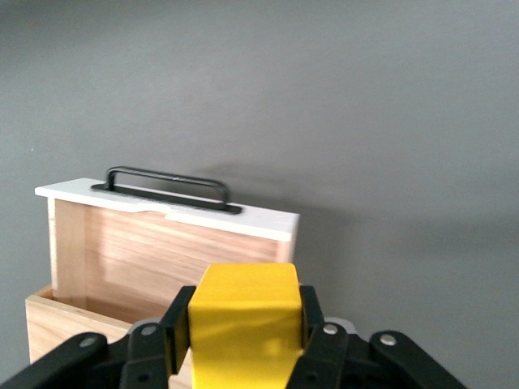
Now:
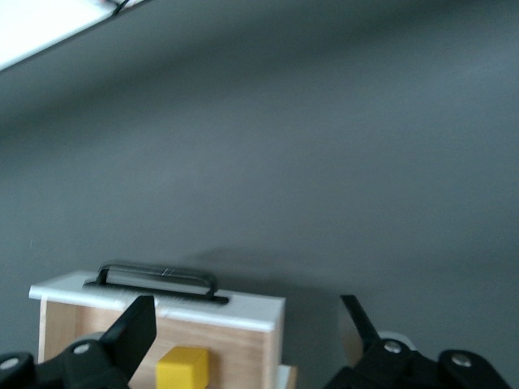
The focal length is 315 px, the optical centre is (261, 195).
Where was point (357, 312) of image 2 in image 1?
on the gripper
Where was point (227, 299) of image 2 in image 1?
[240, 209]
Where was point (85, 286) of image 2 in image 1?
[92, 189]
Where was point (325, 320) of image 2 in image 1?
[335, 240]
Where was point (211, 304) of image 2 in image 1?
[224, 213]
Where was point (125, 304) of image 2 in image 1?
[135, 207]
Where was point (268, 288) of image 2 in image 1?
[280, 205]
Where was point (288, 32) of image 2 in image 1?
out of view
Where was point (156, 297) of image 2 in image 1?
[168, 204]
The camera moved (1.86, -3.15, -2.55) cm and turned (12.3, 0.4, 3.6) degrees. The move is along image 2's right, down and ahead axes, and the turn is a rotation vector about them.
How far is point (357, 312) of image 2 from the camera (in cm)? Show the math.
Same point in image 1: it moves with the camera, so can't triangulate
Depth by eye: about 12.9 cm
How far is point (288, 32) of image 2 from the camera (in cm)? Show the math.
Same point in image 1: out of view, so can't triangulate
Depth by eye: about 48.1 cm
